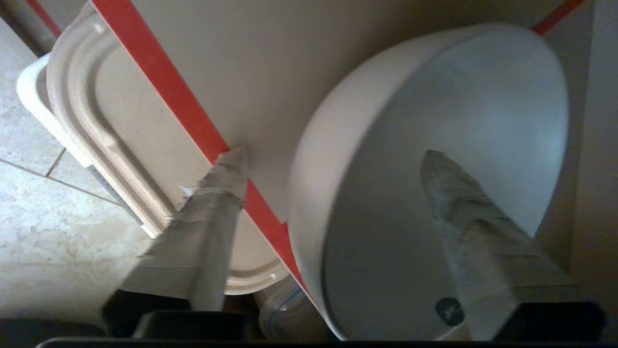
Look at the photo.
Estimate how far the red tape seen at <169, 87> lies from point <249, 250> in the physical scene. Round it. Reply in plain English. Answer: That's roughly 17 centimetres.
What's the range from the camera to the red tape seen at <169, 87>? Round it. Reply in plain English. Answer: Approximately 11 centimetres.
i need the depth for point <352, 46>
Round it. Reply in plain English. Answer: Depth: 13 centimetres.
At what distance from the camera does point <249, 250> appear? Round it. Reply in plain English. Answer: Looks like 26 centimetres.
